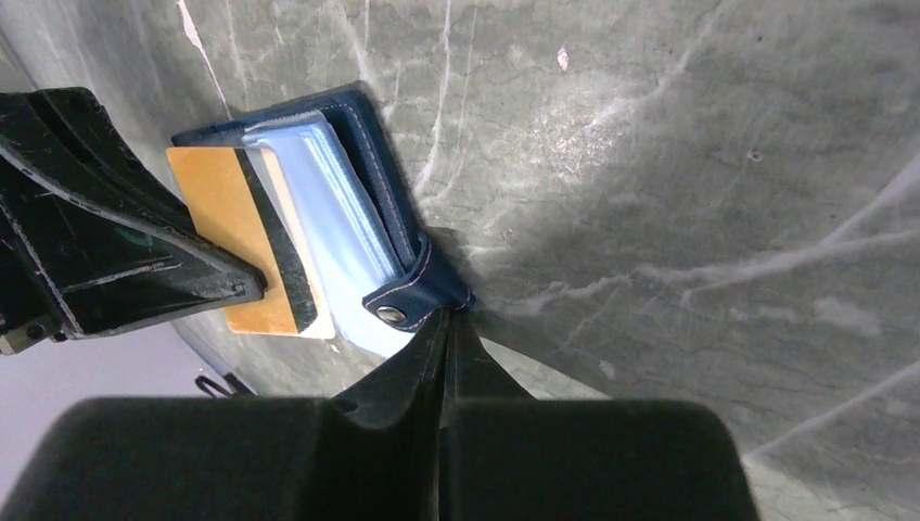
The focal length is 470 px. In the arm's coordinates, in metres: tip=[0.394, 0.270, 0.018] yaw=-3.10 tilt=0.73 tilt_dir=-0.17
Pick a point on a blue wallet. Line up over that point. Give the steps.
Blue wallet: at (426, 287)
Spot straight below the gripper: (458, 311)
Offset right in the picture ≈ -0.003 m
Offset up in the picture ≈ 0.016 m
Picture right, in the arm's axes = (cos(yaw), sin(yaw)) = (cos(-3.10), sin(-3.10)) = (-0.999, -0.042)
Picture up, in the arm's axes = (-sin(yaw), cos(yaw)) = (0.042, -0.999)
Move = offset right · picture right + offset up · picture up = -0.003 · (-0.999, -0.042) + 0.016 · (0.042, -0.999) = (0.004, -0.016) m
Target = tip + move = (0.394, 0.270) + (0.004, -0.016) = (0.398, 0.254) m
Distance to move = √(0.004² + (-0.016)²) = 0.016 m
Already lined up (within 0.02 m)? 0.016 < 0.02, so yes
